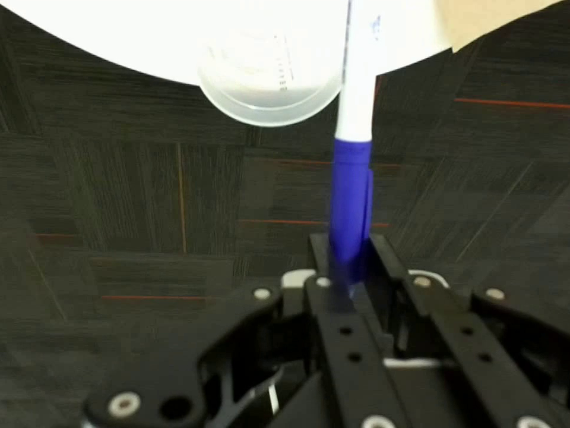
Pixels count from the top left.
If I drew a straight line from pixel <272, 273> to pixel <464, 252>, how long would it be in feet?
Answer:
That's roughly 2.9 ft.
Please tell me the depth of pixel <490, 103> as seen from the camera. Report lengths in feet.
Answer:
4.5 ft, roughly.
Checking: how far is pixel <18, 233> from pixel <549, 394> in feet?
Answer:
Estimated: 6.4 ft.
When you look at this photo, can you tell me which of the two, pixel <451, 267> or pixel <79, 232>, is positioned farther away from the camera that took it?
Answer:
Pixel <451, 267> lies farther out.
